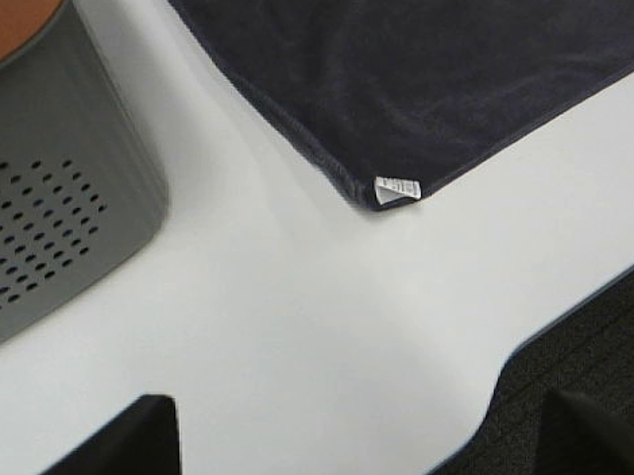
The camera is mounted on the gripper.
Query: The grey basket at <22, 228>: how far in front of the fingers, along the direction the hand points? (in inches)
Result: Approx. 7.8 in.
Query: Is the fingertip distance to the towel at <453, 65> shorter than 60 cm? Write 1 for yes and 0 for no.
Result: 1
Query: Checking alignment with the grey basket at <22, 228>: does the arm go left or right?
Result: Should be left.
